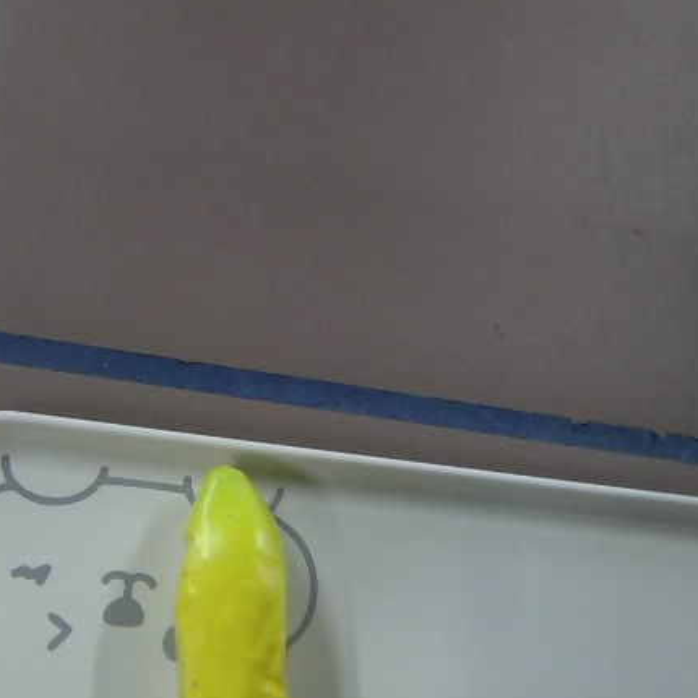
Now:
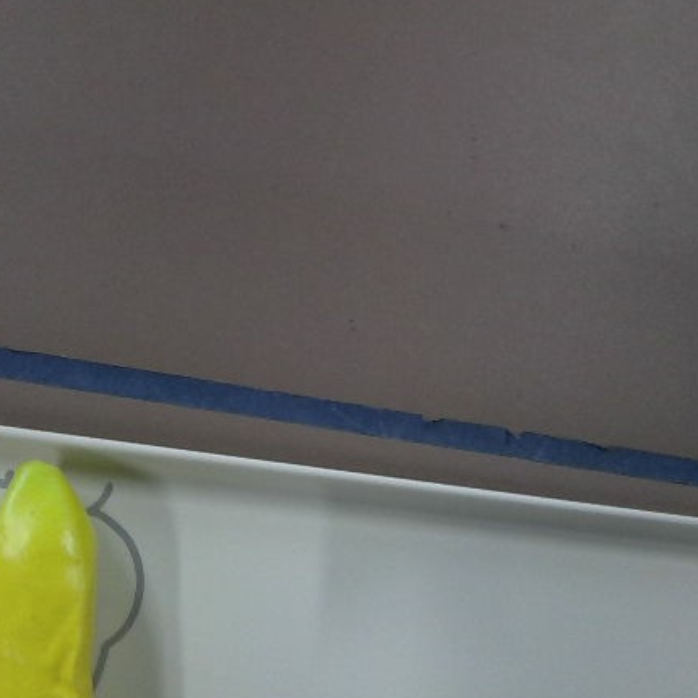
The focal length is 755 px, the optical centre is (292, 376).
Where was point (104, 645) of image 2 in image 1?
[288, 642]
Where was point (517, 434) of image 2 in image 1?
[662, 435]
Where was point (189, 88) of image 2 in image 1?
[330, 105]
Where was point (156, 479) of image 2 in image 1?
[323, 483]
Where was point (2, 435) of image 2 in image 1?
[181, 442]
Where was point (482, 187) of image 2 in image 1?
[615, 194]
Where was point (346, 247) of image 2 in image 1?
[488, 255]
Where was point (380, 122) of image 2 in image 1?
[513, 133]
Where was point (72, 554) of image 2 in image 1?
[269, 555]
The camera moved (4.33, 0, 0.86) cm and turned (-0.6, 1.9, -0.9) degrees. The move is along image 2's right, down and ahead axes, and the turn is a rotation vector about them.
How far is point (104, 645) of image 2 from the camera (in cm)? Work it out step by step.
Match in image 1: (288, 642)
Lens distortion: small
Without the rotation = (288, 642) rotated by (0.6, -1.9, 0.9) degrees = (259, 633)
Parallax in x = 259 - 104 = 155 px
Pixels from centre = 259 - 292 = -33 px
Depth = (focal length * move right - pixels from centre * move ahead) / parallax = (755 * 4.33 - (-33) * 0.86) / 155 = (3269.15 - (-28.38)) / 155 = 3297.53 / 155 = 21.3 cm
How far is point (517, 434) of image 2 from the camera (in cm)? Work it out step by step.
Match in image 1: (662, 435)
Lens distortion: small
Without the rotation = (662, 435) rotated by (0.6, -1.9, 0.9) degrees = (630, 432)
Parallax in x = 630 - 517 = 113 px
Pixels from centre = 630 - 292 = 338 px
Depth = (focal length * move right - pixels from centre * move ahead) / parallax = (755 * 4.33 - 338 * 0.86) / 113 = (3269.15 - 290.68) / 113 = 2978.47 / 113 = 26.4 cm
